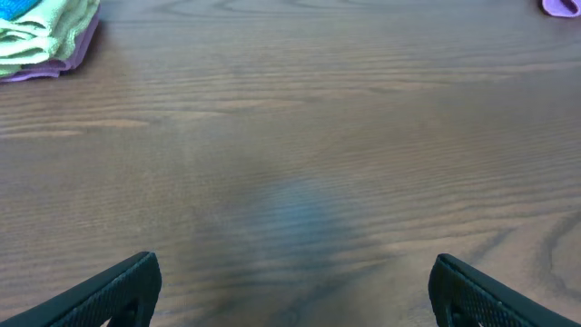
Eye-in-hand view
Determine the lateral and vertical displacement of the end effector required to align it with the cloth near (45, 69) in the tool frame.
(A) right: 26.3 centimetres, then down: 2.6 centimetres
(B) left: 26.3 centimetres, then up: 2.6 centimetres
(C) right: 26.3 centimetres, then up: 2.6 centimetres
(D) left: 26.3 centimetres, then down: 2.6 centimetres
B
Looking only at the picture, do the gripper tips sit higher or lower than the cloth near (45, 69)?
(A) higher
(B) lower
B
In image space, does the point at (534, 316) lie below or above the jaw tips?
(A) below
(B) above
A
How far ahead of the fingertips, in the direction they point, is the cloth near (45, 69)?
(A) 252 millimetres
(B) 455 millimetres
A
